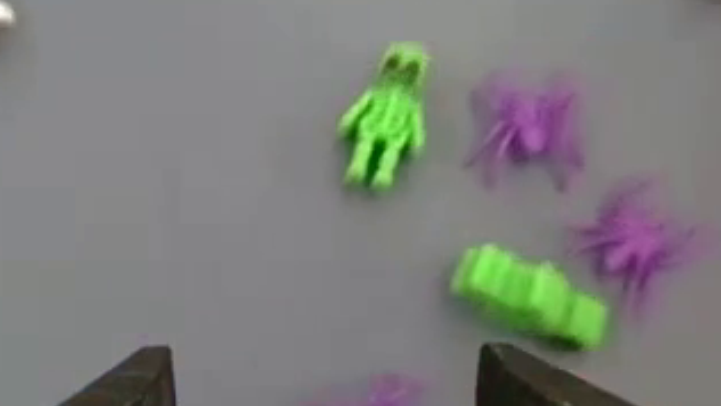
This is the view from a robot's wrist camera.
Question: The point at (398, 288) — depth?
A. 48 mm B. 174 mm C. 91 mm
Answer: B.

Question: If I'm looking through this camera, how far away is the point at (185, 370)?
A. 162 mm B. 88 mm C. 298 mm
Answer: A.

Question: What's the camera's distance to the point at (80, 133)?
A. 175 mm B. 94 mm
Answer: A.

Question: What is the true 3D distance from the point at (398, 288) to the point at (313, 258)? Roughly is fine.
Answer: 21 mm.

